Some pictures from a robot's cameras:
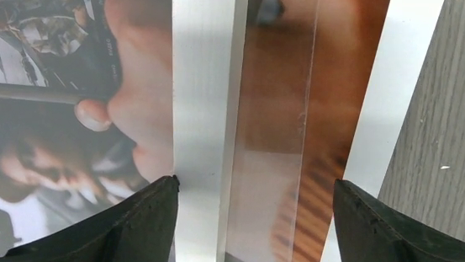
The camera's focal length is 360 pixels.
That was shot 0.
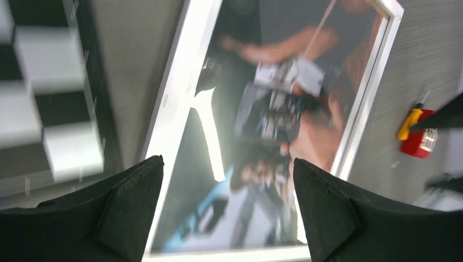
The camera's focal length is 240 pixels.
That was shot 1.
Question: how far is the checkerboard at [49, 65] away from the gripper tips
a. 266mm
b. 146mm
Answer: b.

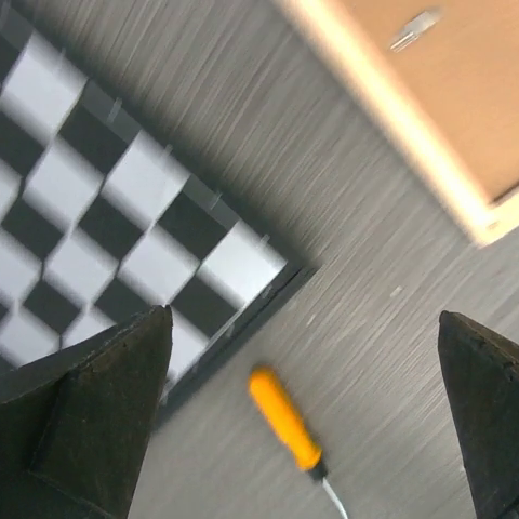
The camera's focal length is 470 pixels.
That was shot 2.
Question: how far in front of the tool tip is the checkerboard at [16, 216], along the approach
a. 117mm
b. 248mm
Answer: a.

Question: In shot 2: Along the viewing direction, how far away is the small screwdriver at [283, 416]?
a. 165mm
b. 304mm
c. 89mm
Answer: b.

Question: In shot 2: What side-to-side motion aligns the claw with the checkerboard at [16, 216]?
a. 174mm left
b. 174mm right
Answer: a.

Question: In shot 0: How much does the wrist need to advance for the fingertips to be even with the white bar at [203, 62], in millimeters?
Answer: 22mm

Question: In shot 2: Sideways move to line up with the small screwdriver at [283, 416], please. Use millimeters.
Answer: 16mm left

